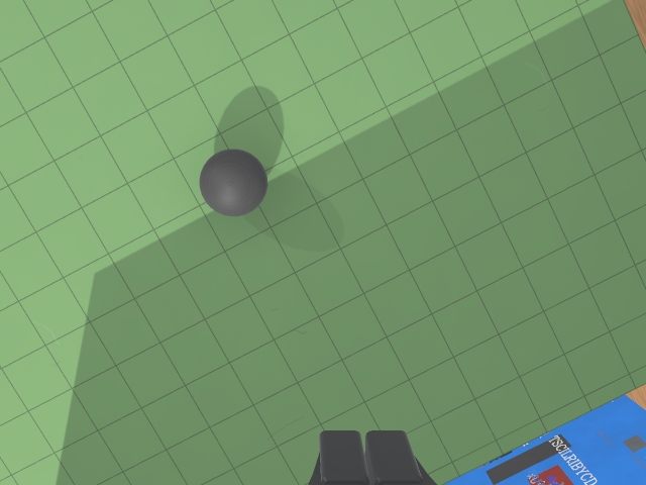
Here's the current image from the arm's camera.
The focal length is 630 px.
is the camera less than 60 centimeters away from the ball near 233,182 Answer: yes
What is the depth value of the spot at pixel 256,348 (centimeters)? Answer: Roughly 43.6 centimeters.
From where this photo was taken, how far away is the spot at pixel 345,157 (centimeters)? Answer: Somewhere near 41.9 centimeters.
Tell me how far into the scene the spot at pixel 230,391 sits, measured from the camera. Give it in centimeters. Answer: 44.0 centimeters or so.
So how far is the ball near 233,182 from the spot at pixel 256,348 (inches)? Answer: The distance is about 4.9 inches.
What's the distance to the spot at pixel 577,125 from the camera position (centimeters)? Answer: Approximately 42.0 centimeters.
